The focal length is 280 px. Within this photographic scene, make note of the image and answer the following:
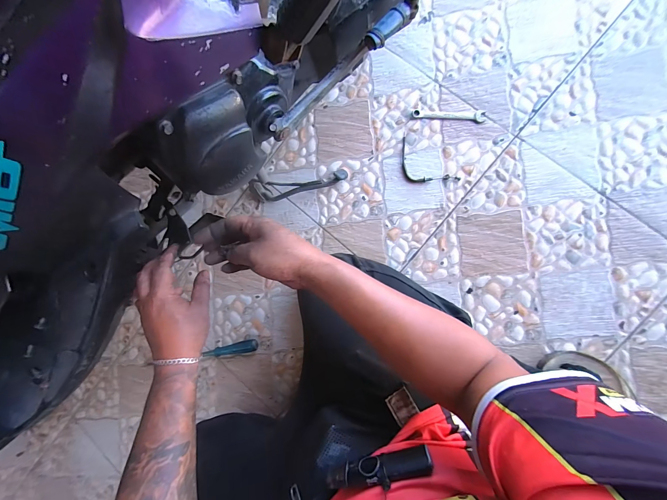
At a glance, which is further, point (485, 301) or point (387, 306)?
point (485, 301)

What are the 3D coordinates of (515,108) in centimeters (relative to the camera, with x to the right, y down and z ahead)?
(37.9, -29.6, 59.3)

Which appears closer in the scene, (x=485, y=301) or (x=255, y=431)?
(x=255, y=431)

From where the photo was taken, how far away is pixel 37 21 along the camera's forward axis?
15.6cm

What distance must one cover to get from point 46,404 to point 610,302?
1027 mm

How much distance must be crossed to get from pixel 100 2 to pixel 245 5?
11.3 cm

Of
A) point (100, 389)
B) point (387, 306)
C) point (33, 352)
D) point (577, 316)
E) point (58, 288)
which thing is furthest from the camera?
point (100, 389)

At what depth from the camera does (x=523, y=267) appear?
583 millimetres

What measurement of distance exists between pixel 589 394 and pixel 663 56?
73.4 centimetres

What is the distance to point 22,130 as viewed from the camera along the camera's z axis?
0.19m

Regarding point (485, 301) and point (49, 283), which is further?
point (485, 301)

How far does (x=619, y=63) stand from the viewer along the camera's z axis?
22.14 inches

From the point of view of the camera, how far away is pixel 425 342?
303 millimetres

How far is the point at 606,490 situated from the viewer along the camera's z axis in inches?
6.09

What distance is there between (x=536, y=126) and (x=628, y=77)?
0.18 meters

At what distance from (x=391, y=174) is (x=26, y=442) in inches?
47.08

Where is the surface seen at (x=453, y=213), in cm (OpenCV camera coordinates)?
(25.6, -7.7, 60.7)

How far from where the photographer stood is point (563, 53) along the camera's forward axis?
58.2cm

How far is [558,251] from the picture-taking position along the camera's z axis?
1.892ft

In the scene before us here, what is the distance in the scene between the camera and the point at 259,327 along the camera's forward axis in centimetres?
67.2

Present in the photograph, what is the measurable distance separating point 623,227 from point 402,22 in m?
0.59

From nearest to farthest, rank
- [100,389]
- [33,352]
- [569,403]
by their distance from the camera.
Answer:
[569,403] < [33,352] < [100,389]

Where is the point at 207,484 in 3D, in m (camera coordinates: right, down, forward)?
(-0.222, 0.413, 0.502)
